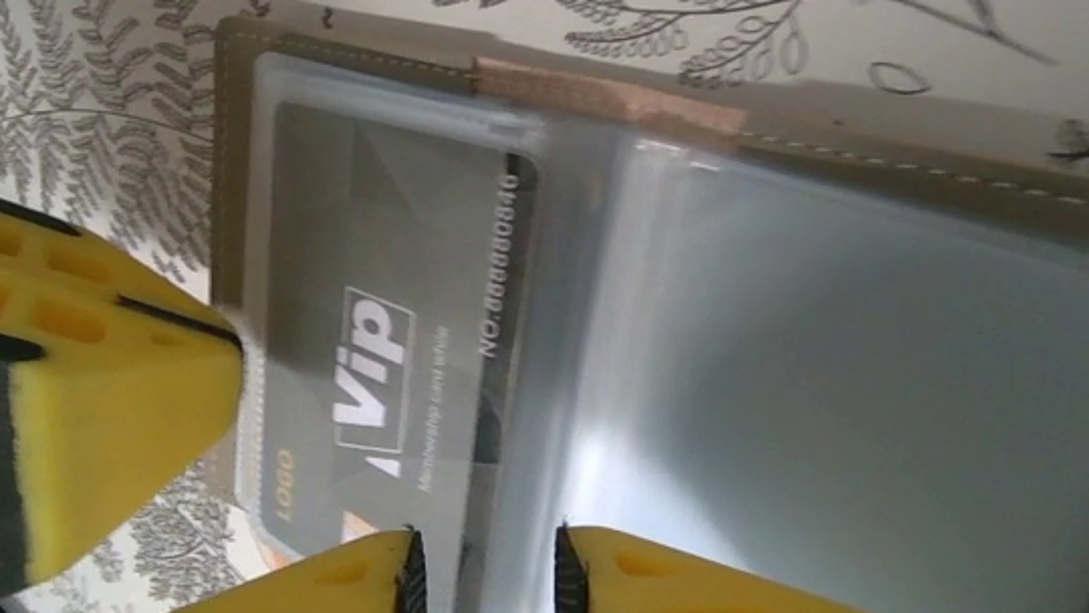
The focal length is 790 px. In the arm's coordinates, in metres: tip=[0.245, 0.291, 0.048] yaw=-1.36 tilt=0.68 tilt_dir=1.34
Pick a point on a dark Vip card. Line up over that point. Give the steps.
Dark Vip card: at (398, 224)
Spot straight below the gripper: (599, 482)
Error right in the picture ≈ -0.035 m
Error up in the picture ≈ 0.036 m
Picture right, in the arm's axes = (cos(yaw), sin(yaw)) = (cos(-1.36), sin(-1.36)) = (0.209, -0.978)
Picture up, in the arm's axes = (-sin(yaw), cos(yaw)) = (0.978, 0.209)
Move = error right · picture right + error up · picture up = -0.035 · (0.209, -0.978) + 0.036 · (0.978, 0.209) = (0.028, 0.042) m
New position = tip + move = (0.245, 0.291) + (0.028, 0.042) = (0.273, 0.333) m
Distance to move = √(0.028² + 0.042²) = 0.050 m
Lined up to begin with (within 0.02 m)? 0.050 ≥ 0.02, so no
